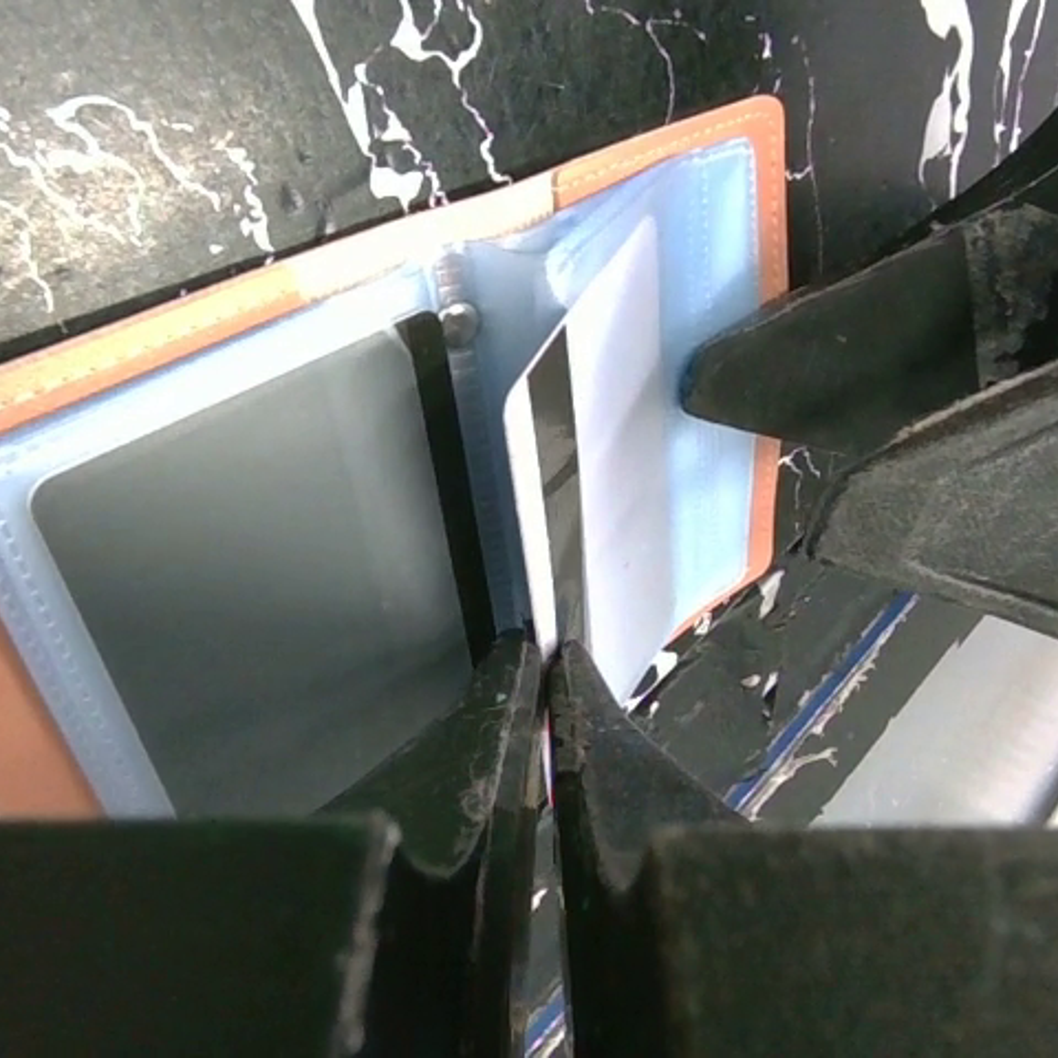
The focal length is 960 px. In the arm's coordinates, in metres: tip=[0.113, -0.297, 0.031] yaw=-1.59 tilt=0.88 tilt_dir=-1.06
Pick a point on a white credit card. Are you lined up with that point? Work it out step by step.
White credit card: at (589, 408)
Where the gripper would land if lowered straight down: (465, 609)
Gap right in the picture ≈ 0.012 m
Gap up in the picture ≈ 0.035 m
Picture right, in the arm's axes = (cos(yaw), sin(yaw)) = (cos(-1.59), sin(-1.59)) = (-0.019, -1.000)
Picture up, in the arm's axes = (-sin(yaw), cos(yaw)) = (1.000, -0.019)
Move = gap right × picture right + gap up × picture up = 0.012 × (-0.019, -1.000) + 0.035 × (1.000, -0.019) = (0.035, -0.013) m
Target = tip + move = (0.113, -0.297) + (0.035, -0.013) = (0.148, -0.310) m
Length of the move = √(0.035² + (-0.013)²) = 0.037 m
Lined up (within 0.02 m)? 0.037 ≥ 0.02, so no
